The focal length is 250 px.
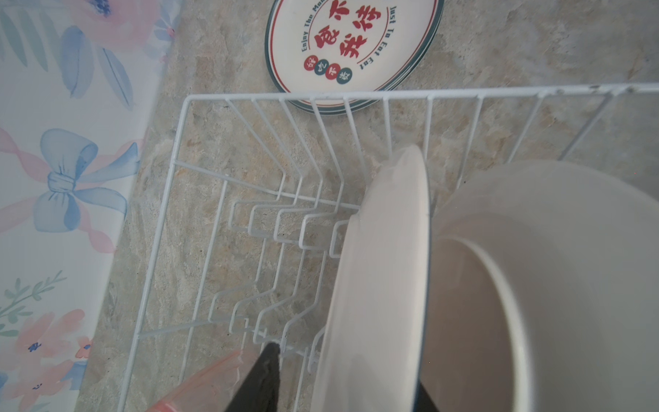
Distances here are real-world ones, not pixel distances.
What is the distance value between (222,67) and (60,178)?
0.931ft

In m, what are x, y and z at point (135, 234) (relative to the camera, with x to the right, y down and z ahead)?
(-0.317, 0.044, 0.394)

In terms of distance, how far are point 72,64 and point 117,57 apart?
0.200 feet

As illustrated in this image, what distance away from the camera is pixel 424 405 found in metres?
0.063

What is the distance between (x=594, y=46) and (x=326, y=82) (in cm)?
23.5

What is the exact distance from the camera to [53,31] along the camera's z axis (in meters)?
0.329

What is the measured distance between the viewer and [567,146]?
20.5 cm

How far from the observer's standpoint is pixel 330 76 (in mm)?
286

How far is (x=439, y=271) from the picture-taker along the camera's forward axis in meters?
0.156

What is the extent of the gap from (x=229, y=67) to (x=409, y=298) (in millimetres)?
405

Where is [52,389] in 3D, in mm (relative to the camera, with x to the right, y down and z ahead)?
(-458, 283, 386)

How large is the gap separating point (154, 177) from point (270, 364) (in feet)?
1.387

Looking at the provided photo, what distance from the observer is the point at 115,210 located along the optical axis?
1.394 feet

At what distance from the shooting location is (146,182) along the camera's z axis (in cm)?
40.1

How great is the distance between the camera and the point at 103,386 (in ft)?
1.237

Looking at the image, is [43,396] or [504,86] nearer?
[504,86]

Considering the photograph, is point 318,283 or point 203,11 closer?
point 318,283

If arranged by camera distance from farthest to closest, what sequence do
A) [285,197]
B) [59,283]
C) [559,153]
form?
[59,283]
[285,197]
[559,153]

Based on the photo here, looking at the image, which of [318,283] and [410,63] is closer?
[410,63]

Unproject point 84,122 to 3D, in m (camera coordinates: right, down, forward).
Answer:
(-0.372, -0.118, 0.371)

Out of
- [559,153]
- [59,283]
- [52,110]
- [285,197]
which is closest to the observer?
[559,153]

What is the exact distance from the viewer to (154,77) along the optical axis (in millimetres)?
434

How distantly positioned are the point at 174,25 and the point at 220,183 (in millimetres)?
308
